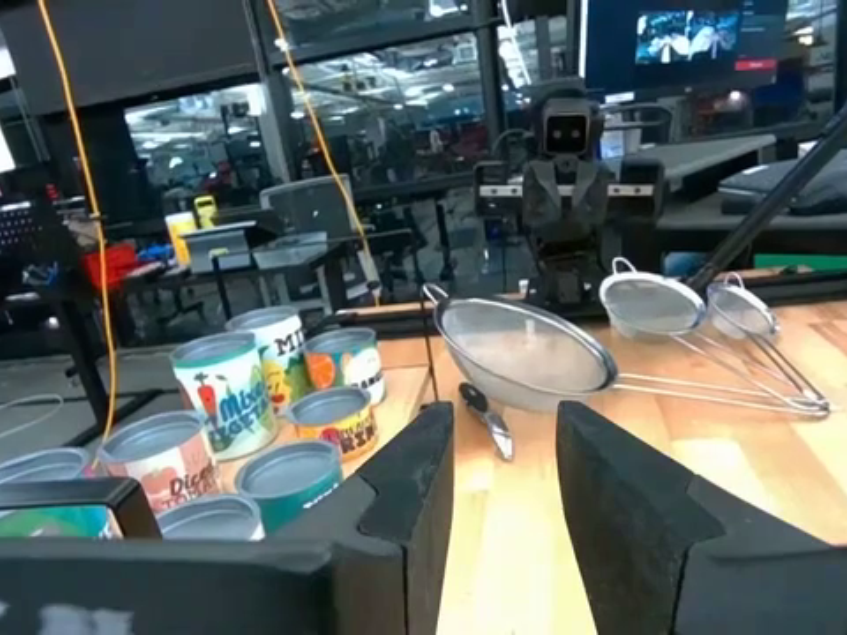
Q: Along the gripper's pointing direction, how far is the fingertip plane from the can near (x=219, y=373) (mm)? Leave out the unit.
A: 285
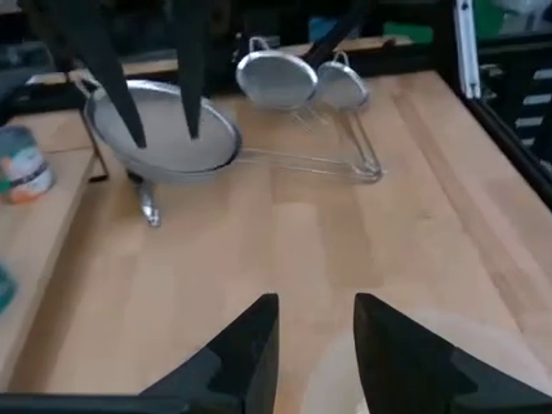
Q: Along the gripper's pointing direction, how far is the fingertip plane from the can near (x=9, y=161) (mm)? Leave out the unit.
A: 311
